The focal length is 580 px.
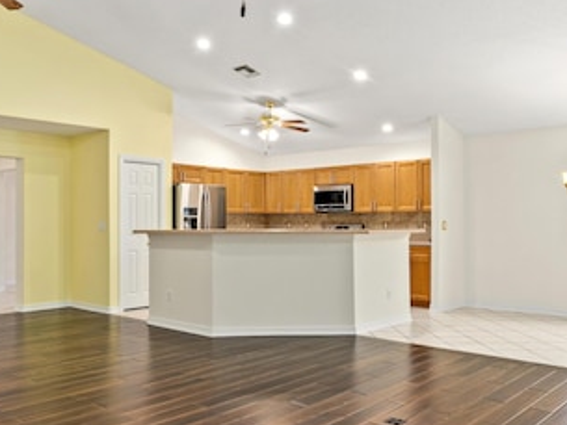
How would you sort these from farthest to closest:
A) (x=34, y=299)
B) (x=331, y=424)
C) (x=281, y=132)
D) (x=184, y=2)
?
(x=281, y=132), (x=34, y=299), (x=184, y=2), (x=331, y=424)

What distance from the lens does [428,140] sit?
9.04 meters

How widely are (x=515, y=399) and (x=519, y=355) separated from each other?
4.86ft

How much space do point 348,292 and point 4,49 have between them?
4.70m

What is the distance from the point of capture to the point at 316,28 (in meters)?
5.97

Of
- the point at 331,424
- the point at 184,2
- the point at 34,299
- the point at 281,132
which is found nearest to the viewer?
the point at 331,424

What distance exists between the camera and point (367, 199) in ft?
31.4

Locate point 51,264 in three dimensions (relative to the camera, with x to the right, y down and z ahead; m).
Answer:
(-3.33, 0.75, 8.03)

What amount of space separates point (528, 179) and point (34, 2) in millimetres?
6569

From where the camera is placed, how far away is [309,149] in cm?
1029

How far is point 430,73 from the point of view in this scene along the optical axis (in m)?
6.68

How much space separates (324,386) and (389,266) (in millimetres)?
2843

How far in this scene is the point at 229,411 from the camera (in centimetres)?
356

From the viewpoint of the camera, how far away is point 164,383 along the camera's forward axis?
4.16 m

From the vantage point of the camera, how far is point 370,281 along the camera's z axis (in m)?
6.39

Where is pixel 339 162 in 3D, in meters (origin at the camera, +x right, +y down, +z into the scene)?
(0.93, -0.86, 10.14)

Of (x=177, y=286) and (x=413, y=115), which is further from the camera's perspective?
(x=413, y=115)

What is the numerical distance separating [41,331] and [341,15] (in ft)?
15.0

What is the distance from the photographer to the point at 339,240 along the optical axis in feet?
20.1

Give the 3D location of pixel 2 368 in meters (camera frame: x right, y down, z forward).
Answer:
(-2.29, 1.27, 4.52)

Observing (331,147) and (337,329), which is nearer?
(337,329)

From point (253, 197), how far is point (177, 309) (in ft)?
14.8
